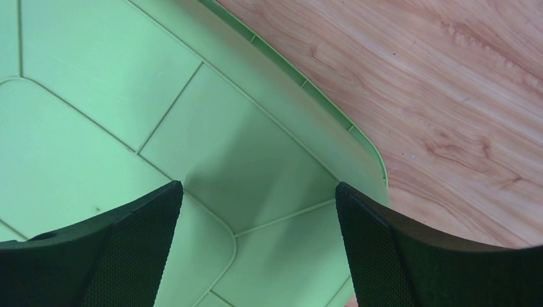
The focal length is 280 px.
Operator: Along the gripper's pointing direction, would the teal bin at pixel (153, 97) lie beyond a 7.5 centimeters advance?
Robot: No.
Operator: In which direction and by how much should the end effector translate sideways to align with the teal bin?
Robot: Left 5.4 centimeters.
